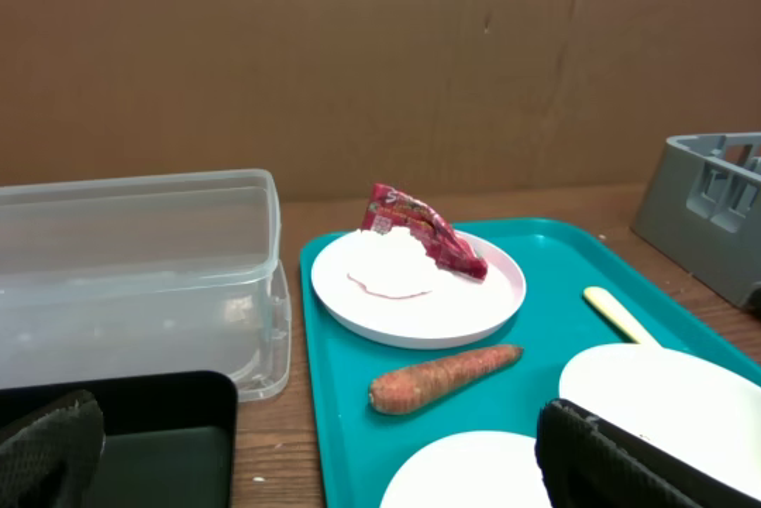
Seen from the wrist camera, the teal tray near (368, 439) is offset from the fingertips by 30 mm right.
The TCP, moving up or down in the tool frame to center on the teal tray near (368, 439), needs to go 155 mm down.
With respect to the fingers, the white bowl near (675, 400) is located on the right.
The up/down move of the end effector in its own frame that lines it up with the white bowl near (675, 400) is 124 mm down.
